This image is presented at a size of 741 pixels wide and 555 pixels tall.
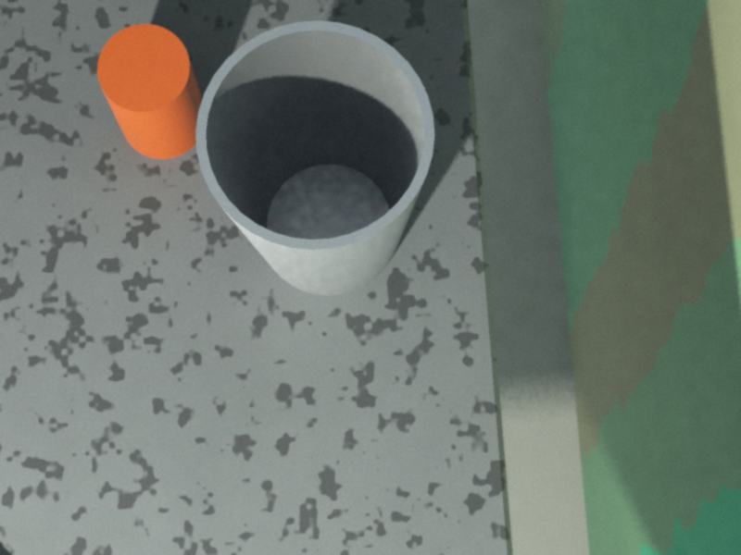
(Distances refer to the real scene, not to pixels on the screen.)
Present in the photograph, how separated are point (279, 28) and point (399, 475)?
0.17 meters

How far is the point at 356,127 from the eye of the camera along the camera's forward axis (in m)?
0.64

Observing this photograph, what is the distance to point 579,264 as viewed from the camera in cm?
148.0

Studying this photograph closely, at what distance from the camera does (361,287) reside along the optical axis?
2.214 ft

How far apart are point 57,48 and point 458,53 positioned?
0.468 feet

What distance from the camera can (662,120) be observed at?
101.8 cm

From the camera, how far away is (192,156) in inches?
27.06

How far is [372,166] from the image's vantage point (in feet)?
2.19

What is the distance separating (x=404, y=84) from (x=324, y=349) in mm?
124

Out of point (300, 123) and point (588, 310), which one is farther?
point (588, 310)

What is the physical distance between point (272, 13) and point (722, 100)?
9.39 inches

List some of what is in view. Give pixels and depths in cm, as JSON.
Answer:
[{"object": "cup", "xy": [317, 150], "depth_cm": 66.9}]

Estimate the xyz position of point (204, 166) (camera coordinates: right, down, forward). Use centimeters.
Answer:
(-4.8, -3.3, 57.1)

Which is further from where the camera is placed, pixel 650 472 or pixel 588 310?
pixel 588 310

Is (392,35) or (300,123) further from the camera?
(392,35)

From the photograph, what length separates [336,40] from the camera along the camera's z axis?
0.58m

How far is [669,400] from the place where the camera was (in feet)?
3.49

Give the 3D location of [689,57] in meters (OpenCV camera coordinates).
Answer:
(0.150, -0.103, 0.921)
